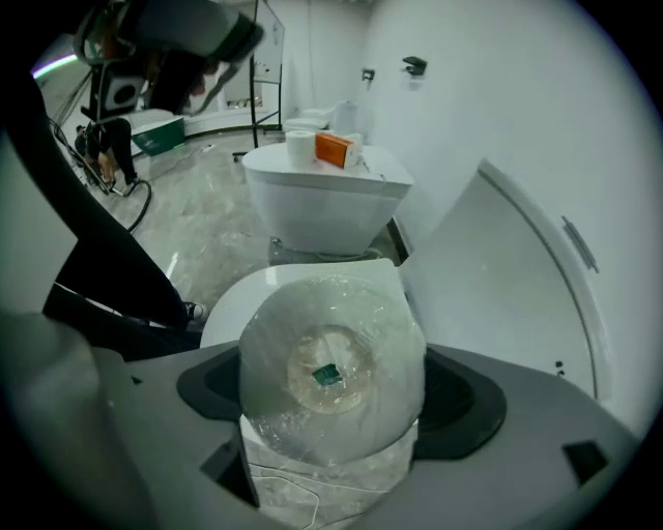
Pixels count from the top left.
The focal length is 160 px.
the toilet paper roll at column 300, row 149 z distance from camera (centimetres):
46
the surface at column 305, row 207 depth value (centimetres):
61
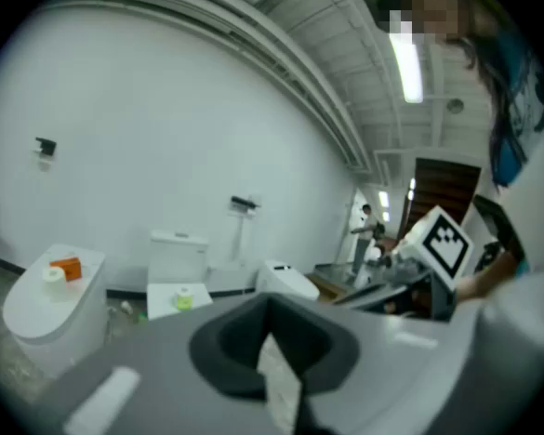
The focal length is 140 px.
the surface at column 351, row 143 z distance from camera (centimetres):
202
the surface at column 338, row 133 depth value (centimetres):
201
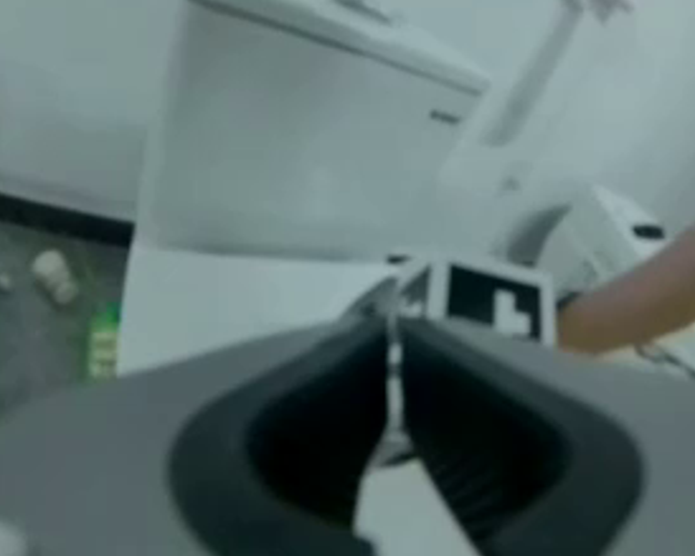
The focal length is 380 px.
the surface at column 64, row 82 z distance from camera (centimetres):
58
the toilet tank at column 305, row 125 depth value (centimetres):
38
